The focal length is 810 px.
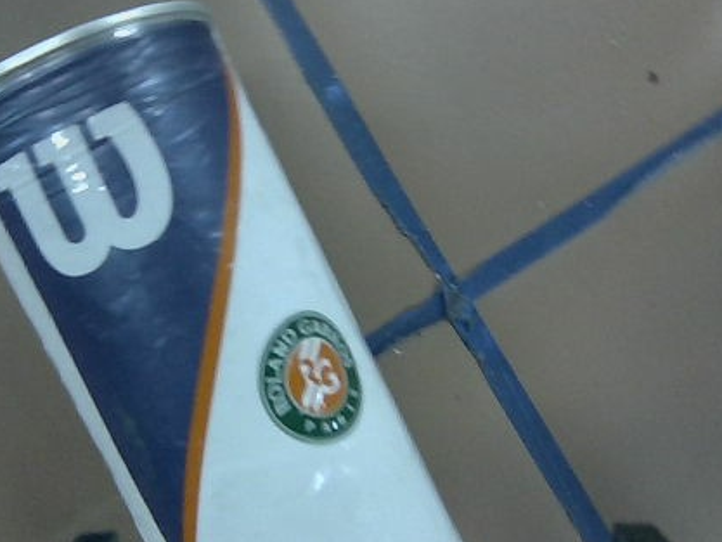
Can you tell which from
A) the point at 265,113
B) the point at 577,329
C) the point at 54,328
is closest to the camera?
the point at 54,328

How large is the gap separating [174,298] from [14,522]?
11.0 cm

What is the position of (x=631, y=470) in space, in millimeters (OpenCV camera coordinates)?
(93, 69, 287)

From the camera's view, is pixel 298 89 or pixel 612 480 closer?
pixel 298 89

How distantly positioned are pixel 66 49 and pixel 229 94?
0.121 feet

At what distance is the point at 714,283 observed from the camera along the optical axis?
0.299m

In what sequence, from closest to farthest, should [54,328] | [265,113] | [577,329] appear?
[54,328]
[265,113]
[577,329]

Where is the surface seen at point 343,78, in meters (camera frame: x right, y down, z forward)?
(-0.006, -0.063, 0.261)

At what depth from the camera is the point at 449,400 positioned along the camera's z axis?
269 mm

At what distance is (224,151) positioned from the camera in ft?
0.576

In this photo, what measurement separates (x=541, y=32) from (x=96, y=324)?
18.8 cm

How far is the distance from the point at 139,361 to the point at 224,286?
0.079ft

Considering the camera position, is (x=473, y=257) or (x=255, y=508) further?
(x=473, y=257)

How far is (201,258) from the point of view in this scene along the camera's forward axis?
171 mm

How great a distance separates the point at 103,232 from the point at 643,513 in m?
0.216

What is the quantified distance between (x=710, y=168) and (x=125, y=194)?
221 millimetres

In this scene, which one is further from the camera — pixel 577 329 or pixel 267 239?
pixel 577 329

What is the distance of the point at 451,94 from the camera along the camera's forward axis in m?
0.271

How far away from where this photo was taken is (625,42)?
0.954 ft

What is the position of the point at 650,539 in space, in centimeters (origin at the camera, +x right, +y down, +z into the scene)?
(4.9, 4.5, 14.1)

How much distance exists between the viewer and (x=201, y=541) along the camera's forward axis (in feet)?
0.579

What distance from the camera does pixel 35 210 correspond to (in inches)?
6.50

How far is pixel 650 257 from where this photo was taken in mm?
292
